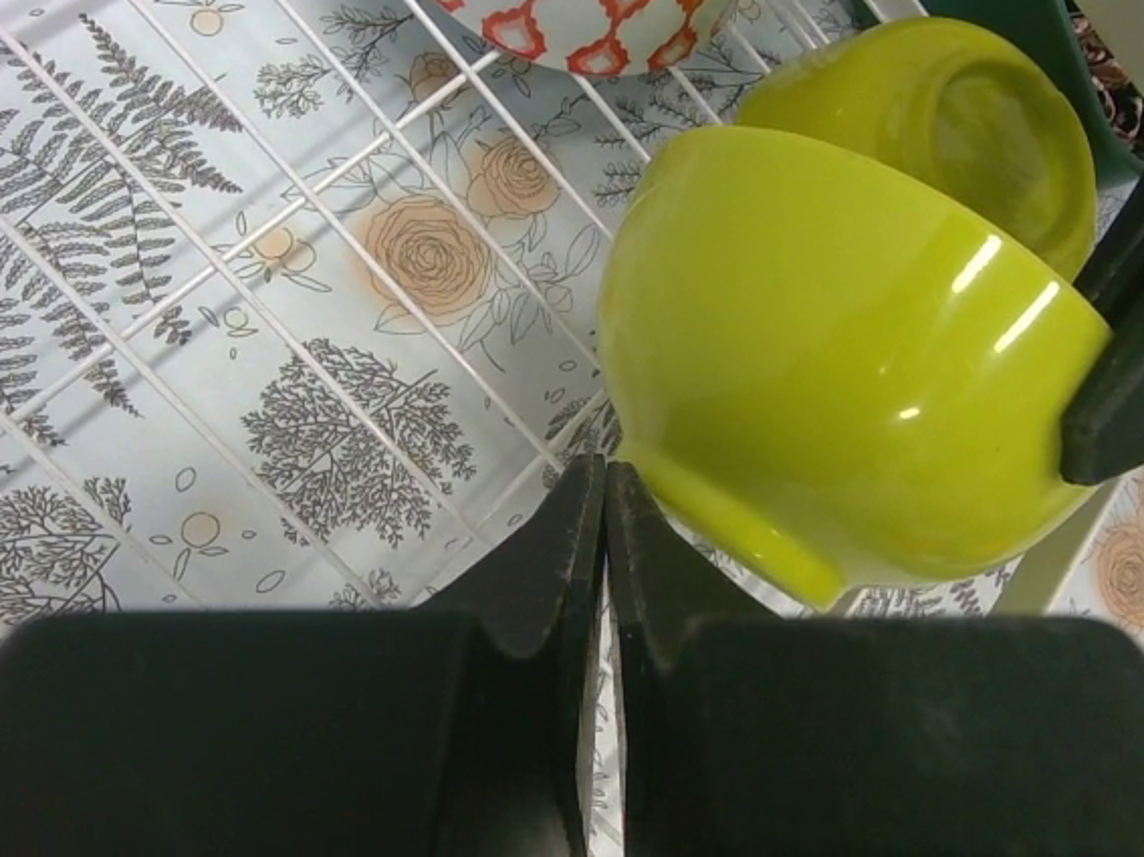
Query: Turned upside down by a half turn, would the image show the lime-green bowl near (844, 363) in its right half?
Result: no
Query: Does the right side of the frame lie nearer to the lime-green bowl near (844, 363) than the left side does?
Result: yes
